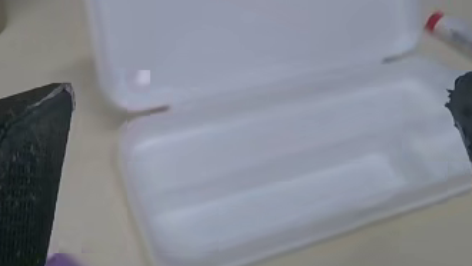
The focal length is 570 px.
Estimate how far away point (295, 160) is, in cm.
29.6
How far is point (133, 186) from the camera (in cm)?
27.8
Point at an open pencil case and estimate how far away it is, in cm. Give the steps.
Position in the image: (262, 106)
Endpoints: (132, 115), (414, 47)
Size in the image = sqrt((414 - 132)**2 + (115 - 47)**2) = 290 px
Actual size ~ 18.3 cm
Depth = focal length * actual size / size in the image = 570 * 18.3 / 290 = 36.0 cm
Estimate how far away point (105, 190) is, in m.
0.275
